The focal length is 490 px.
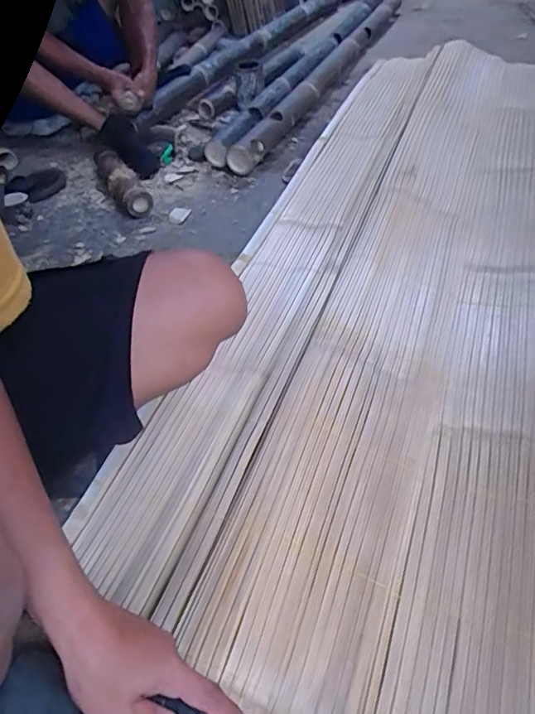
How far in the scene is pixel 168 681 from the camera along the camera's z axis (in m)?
0.39

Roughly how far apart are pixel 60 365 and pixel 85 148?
134.9cm

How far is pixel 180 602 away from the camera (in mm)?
526

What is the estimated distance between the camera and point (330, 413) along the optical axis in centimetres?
67.0

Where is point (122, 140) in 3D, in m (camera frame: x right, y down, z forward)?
(-0.440, -0.659, 1.485)

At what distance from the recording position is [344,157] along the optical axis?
1363 millimetres

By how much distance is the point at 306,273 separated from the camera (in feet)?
3.16

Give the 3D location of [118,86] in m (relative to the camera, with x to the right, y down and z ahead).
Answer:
(-0.425, -0.768, 1.387)

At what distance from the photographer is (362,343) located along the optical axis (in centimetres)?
73.3

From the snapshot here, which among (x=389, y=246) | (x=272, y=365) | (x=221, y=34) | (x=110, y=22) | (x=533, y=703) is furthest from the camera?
(x=221, y=34)

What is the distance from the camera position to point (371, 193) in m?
1.13

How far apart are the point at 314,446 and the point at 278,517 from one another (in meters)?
0.11

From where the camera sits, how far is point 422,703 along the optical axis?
1.573 ft

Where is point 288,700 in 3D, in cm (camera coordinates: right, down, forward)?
(2.0, 32.6, 46.4)

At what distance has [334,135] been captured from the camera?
1.39 meters

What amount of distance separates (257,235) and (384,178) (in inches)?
12.48

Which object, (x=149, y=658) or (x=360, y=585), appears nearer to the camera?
(x=149, y=658)

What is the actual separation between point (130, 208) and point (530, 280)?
0.95 m

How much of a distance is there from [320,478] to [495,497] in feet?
0.73

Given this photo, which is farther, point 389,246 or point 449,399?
point 389,246

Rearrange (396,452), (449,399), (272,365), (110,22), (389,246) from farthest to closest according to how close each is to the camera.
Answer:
(110,22) → (389,246) → (272,365) → (449,399) → (396,452)

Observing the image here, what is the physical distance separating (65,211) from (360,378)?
3.400 ft

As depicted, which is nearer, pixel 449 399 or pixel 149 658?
pixel 149 658
